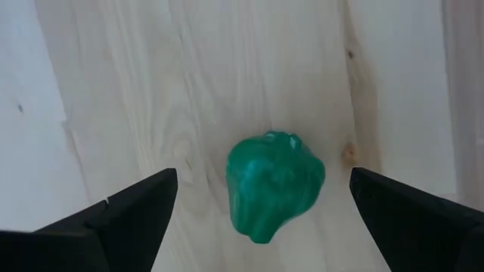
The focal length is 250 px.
how much to move the arm left or right and up or down so it lines up with the dark green toy pepper
0.3 centimeters to the right / 0.3 centimeters up.

